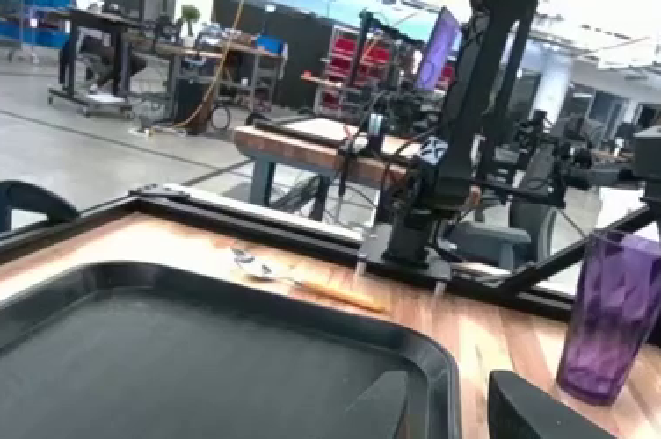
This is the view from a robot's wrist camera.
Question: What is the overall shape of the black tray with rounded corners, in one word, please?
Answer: Rectangular

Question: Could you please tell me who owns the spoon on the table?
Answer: Sorry, the photo can't show that.

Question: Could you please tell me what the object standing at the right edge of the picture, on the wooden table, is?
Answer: It is a purple, see-through cup.

Question: How far is the purple cup @ 614,313 from me, looking through this camera? Roughly is fine.
Answer: 523mm.

Question: how wide would u say the purple cup @ 614,313 is
Roughly is fine.
Answer: 75mm.

Question: Compute the real length of the purple cup @ 614,313. Roughly is fine.
Answer: 169mm.

